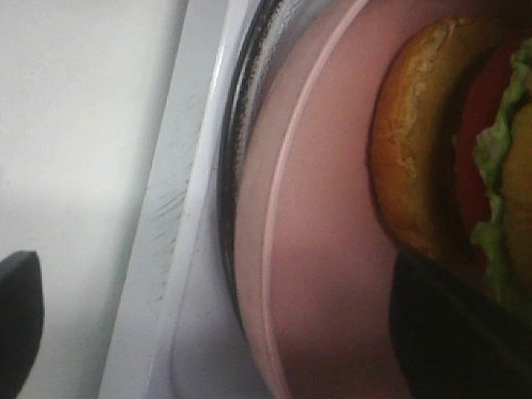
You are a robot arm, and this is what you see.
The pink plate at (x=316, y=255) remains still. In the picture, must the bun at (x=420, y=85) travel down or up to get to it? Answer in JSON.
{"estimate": "down"}

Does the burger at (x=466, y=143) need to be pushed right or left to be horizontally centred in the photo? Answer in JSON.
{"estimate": "left"}

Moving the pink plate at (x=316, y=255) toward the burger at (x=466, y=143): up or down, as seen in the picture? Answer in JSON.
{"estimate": "up"}

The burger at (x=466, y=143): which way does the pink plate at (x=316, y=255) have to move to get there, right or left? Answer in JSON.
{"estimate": "right"}

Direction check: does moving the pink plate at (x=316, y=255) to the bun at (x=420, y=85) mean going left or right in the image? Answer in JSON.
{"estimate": "right"}

